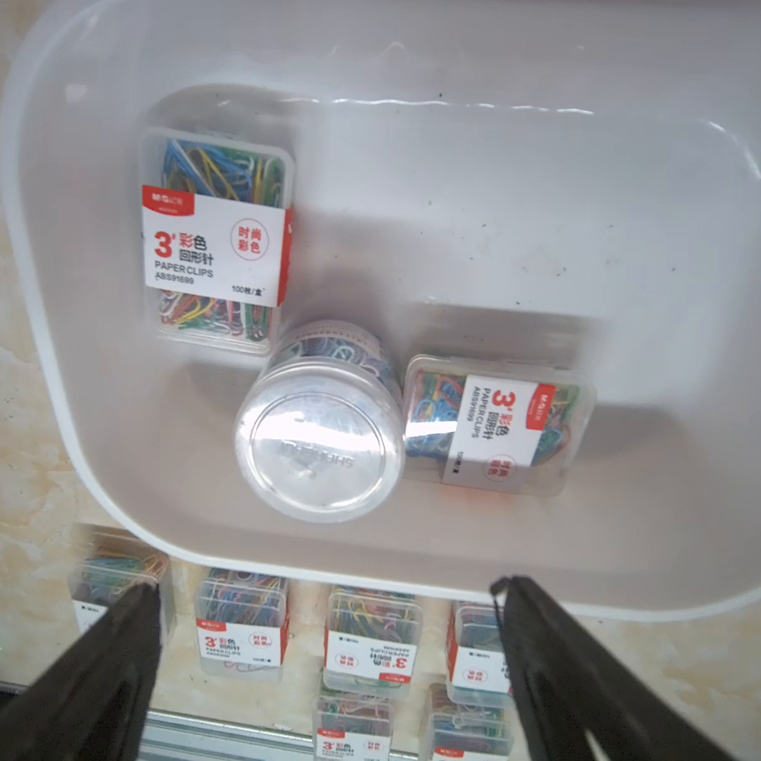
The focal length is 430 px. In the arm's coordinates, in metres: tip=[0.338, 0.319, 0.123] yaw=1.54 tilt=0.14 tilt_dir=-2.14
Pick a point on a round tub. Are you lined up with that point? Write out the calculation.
Round tub: at (319, 448)
Spot straight below the gripper: (348, 458)
Error right in the image ≈ -0.010 m
Error up in the image ≈ 0.003 m
Image right, in the arm's axes = (cos(yaw), sin(yaw)) = (cos(1.54), sin(1.54)) = (0.031, 1.000)
Image up, in the arm's axes = (-sin(yaw), cos(yaw)) = (-1.000, 0.031)
Move = error right * image right + error up * image up = -0.010 * (0.031, 1.000) + 0.003 * (-1.000, 0.031) = (-0.003, -0.010) m
Goal = tip + move = (0.338, 0.319) + (-0.003, -0.010) = (0.335, 0.309) m
Length of the move = sqrt((-0.003)^2 + (-0.010)^2) = 0.010 m
Lined up (within 0.02 m)? 0.010 < 0.02, so yes
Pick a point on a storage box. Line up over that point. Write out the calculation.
Storage box: at (372, 560)
Spot straight below the gripper: (348, 458)
Error right in the image ≈ 0.010 m
Error up in the image ≈ -0.036 m
Image right, in the arm's axes = (cos(yaw), sin(yaw)) = (cos(1.54), sin(1.54)) = (0.031, 1.000)
Image up, in the arm's axes = (-sin(yaw), cos(yaw)) = (-1.000, 0.031)
Move = error right * image right + error up * image up = 0.010 * (0.031, 1.000) + (-0.036) * (-1.000, 0.031) = (0.036, 0.009) m
Goal = tip + move = (0.338, 0.319) + (0.036, 0.009) = (0.374, 0.328) m
Length of the move = sqrt(0.036^2 + 0.009^2) = 0.037 m
Already lined up (within 0.02 m)? 0.037 >= 0.02, so no
